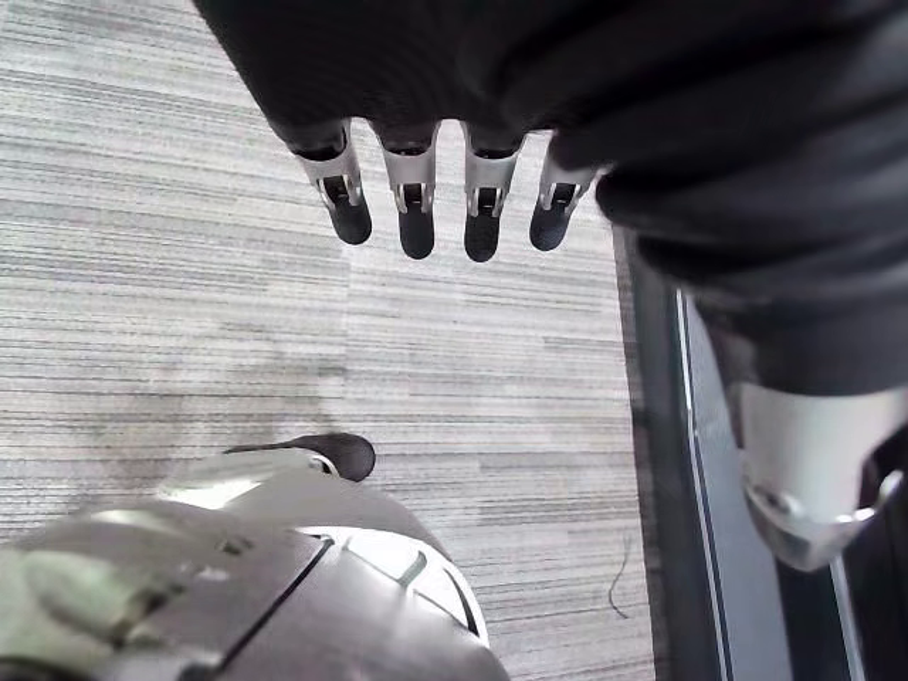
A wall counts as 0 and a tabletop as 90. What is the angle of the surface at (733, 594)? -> 86 degrees.
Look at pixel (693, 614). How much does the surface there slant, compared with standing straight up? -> 19 degrees.
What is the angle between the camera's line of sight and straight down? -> 19 degrees.
